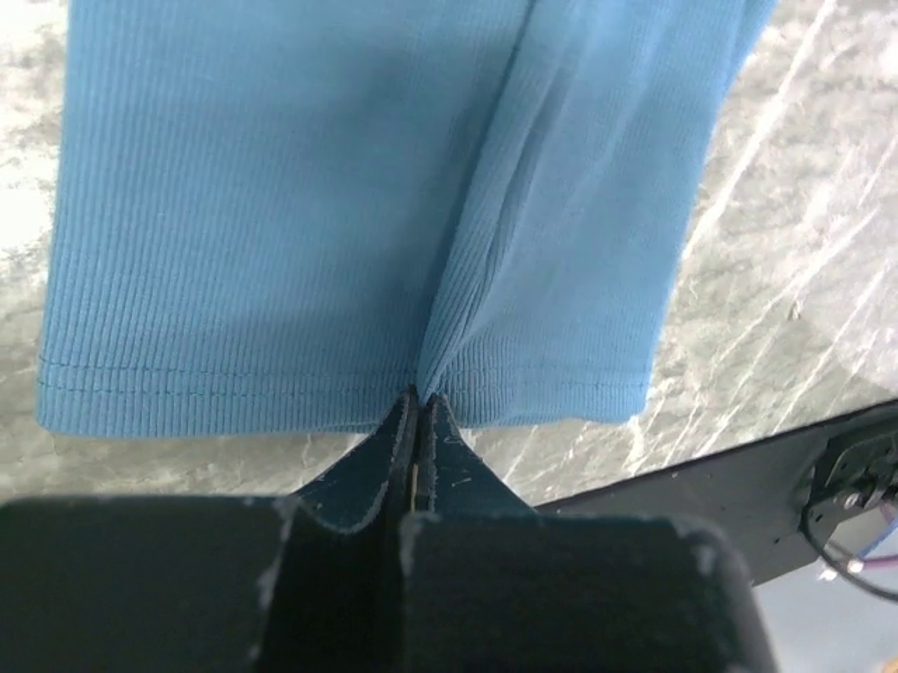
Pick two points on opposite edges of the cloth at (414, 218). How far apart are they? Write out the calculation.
Physical size: about 17.2 cm
Endpoints: (56, 218), (688, 218)
Size in pixels = 688 - 56 = 632 px
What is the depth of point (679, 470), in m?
0.259
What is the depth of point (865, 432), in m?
0.313
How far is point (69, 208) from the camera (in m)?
0.114
